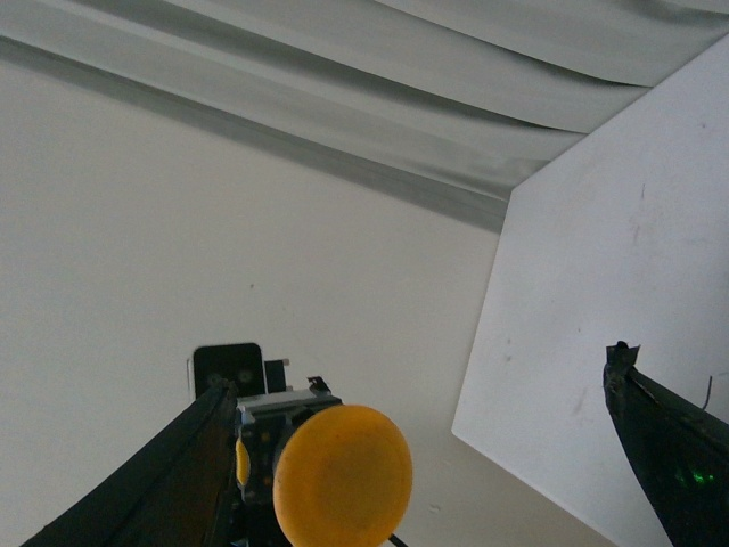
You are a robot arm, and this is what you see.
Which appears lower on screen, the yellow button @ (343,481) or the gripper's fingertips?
the yellow button @ (343,481)
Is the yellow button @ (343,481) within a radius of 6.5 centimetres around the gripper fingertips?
yes
